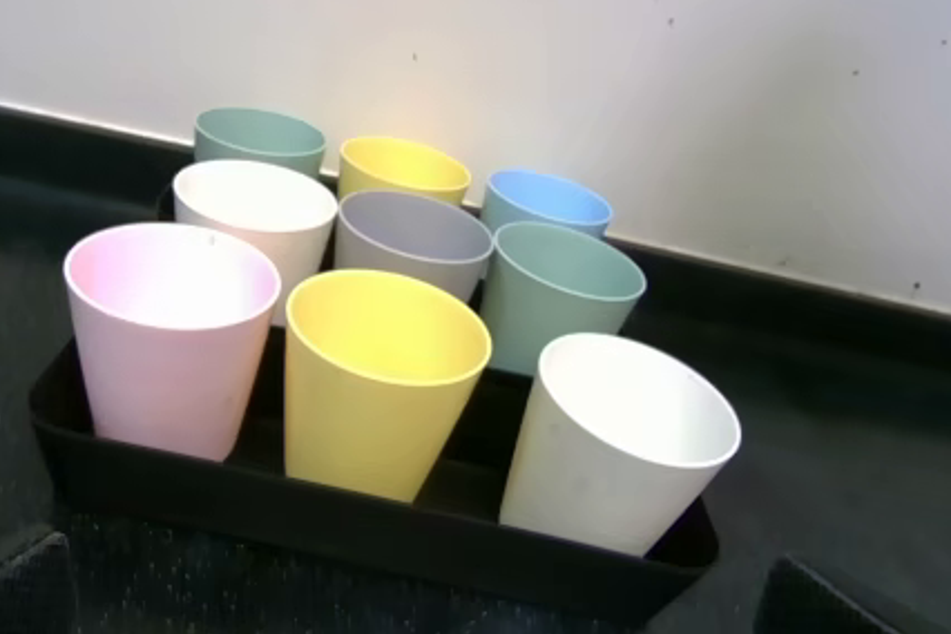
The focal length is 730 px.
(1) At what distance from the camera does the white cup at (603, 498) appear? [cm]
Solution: 24.8 cm
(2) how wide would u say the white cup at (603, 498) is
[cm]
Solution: 6.7 cm
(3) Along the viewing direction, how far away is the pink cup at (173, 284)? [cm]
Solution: 29.3 cm
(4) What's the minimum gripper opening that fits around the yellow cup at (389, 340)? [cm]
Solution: 6.5 cm
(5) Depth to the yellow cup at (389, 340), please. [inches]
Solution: 11.9 in
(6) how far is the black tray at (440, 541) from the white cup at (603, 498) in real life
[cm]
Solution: 6.2 cm
